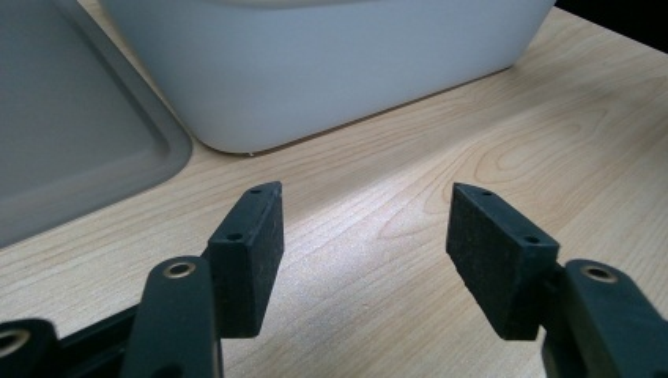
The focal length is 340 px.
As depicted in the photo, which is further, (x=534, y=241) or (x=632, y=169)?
(x=632, y=169)

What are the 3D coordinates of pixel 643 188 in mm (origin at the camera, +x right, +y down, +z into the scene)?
(195, -1, 214)

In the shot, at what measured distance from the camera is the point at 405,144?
20.5 cm

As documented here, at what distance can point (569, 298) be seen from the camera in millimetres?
61

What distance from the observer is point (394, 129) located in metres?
0.213

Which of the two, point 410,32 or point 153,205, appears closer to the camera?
point 153,205

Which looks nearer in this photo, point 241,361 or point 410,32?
point 241,361

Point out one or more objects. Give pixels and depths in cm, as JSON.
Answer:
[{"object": "tray", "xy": [79, 115], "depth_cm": 17.4}, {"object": "grey mat", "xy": [71, 134], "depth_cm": 16.5}]

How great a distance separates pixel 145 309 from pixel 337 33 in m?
0.134

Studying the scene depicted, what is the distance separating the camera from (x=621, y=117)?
0.274m

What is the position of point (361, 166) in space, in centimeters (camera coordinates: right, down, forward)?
(1.5, -1.3, 18.6)

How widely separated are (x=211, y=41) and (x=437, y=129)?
0.147 metres

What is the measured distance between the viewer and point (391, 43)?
17.7 cm

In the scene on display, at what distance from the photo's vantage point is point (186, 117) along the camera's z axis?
164 millimetres

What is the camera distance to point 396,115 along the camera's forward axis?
8.81 inches

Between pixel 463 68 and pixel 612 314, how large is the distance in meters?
0.225

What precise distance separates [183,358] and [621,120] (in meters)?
0.345

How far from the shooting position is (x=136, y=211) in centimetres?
14.4
